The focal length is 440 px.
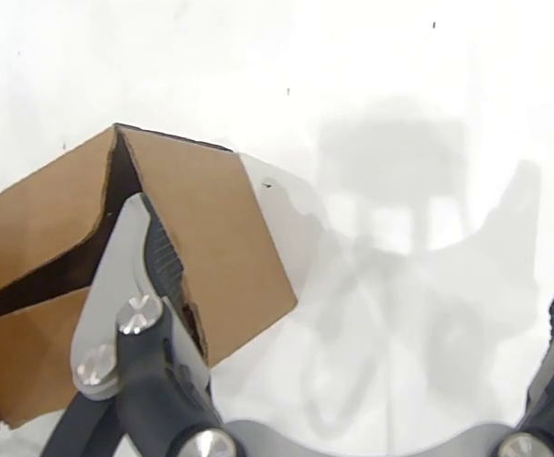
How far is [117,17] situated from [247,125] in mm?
102

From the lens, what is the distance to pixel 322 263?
0.21m

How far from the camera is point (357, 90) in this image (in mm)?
198

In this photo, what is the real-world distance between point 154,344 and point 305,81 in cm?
15.7

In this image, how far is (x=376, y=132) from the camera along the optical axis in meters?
0.20

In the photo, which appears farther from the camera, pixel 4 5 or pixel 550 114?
pixel 4 5

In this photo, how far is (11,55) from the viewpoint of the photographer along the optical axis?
268mm

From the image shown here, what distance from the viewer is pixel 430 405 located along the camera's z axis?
192 mm

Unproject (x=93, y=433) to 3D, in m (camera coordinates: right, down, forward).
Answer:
(-0.031, 0.036, 0.087)

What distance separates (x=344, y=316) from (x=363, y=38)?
13.1 centimetres

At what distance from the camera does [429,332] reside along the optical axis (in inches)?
7.52

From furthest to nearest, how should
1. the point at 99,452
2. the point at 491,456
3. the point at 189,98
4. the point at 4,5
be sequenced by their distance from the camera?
the point at 4,5
the point at 189,98
the point at 99,452
the point at 491,456

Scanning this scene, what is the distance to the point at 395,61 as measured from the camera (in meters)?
0.19

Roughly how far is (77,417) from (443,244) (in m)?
0.15

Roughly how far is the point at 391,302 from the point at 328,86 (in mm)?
105

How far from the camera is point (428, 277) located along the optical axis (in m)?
0.19

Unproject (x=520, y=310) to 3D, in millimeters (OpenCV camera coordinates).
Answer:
(105, 36, 177)

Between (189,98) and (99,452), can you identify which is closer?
(99,452)

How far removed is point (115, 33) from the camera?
0.24 meters

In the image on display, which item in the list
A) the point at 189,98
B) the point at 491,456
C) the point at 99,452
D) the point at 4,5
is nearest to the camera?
the point at 491,456

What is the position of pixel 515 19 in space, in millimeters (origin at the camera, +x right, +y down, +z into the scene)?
(107, -93, 171)

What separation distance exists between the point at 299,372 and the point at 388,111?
12.8 cm
